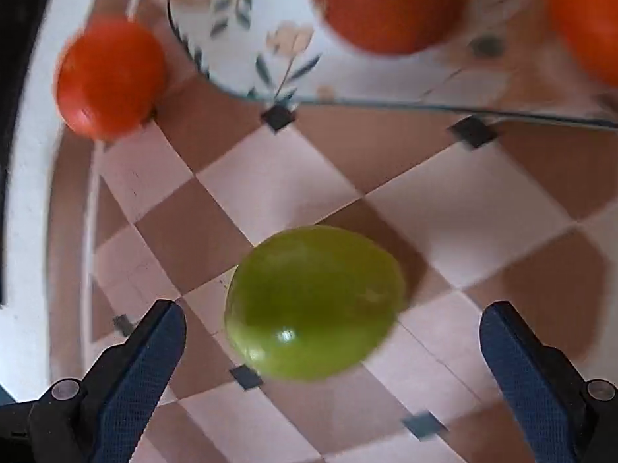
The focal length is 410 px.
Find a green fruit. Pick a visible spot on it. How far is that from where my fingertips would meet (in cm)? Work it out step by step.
Where the fingertips would meet: pixel (335, 306), depth ≈ 12.9 cm
Green fruit: pixel (318, 294), depth ≈ 11.7 cm
Ahead = object depth - fingertip depth = 11.7 - 12.9 = -1.2 cm
Right of the fingertips ≈ -0.5 cm
Down from the fingertips ≈ -0.7 cm
Total distance = √(ahead² + right² + down²) = √((-1.2)² + (-0.5)² + (-0.7)²) = 1.5 cm
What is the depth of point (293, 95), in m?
0.141
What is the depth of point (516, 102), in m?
0.118
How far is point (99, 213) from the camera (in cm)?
21.3
